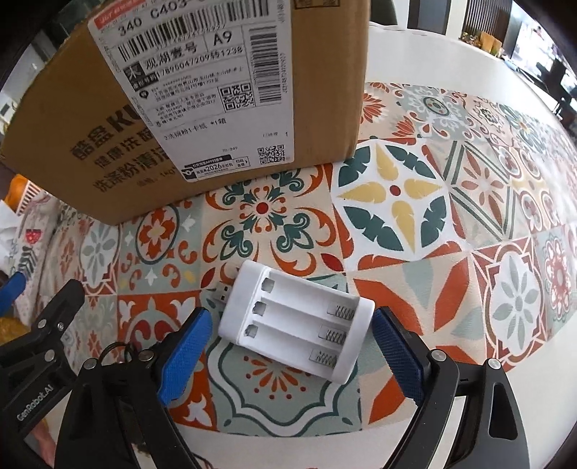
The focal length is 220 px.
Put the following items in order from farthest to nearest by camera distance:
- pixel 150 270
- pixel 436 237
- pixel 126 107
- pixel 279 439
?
pixel 150 270, pixel 436 237, pixel 279 439, pixel 126 107

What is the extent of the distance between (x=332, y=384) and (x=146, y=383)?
9.6cm

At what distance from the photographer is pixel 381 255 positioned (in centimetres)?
12.6

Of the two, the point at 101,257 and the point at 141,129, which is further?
the point at 101,257

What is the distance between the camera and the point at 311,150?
5.17 inches

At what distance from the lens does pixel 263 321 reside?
0.383 ft

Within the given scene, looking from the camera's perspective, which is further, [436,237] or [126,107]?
[436,237]

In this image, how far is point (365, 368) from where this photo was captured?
108 millimetres

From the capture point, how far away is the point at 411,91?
170 millimetres

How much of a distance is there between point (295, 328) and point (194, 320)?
0.053 meters

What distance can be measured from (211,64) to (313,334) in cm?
13.7

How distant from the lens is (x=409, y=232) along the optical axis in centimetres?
12.8

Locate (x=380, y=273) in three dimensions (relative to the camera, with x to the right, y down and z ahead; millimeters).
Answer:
(52, 15, 123)

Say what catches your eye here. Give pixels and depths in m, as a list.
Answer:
- box [202,90]: 0.074 m
- white battery charger [296,323]: 0.115 m
- patterned tablecloth [414,224]: 0.129 m

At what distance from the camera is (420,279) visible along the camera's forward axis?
0.118 m

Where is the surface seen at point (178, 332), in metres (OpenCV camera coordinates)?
(-0.052, 0.038, 0.088)

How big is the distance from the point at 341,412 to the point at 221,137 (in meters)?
0.170

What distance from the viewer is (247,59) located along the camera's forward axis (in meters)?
0.064
